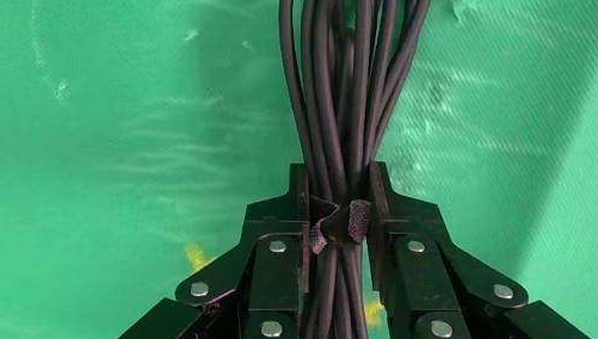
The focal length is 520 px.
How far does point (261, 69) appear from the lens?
0.181 metres

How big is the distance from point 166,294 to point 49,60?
0.311ft

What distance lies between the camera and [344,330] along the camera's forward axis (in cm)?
16.2

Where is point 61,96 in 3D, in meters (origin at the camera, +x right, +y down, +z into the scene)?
(-0.084, -0.026, 0.186)

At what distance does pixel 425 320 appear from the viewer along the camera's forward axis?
94 mm

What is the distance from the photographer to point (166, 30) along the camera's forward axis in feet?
0.590

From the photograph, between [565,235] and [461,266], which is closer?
[461,266]

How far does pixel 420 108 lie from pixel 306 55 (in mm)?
51

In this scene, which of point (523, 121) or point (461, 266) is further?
point (523, 121)

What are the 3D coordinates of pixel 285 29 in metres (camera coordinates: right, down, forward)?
(-0.004, -0.042, 0.157)

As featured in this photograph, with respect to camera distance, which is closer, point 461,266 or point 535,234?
point 461,266

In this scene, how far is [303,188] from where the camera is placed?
15.4 cm

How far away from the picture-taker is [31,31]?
0.596 ft

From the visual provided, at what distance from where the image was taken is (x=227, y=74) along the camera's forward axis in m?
0.182

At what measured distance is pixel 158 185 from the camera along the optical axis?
19.1 centimetres

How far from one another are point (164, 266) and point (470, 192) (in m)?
0.117
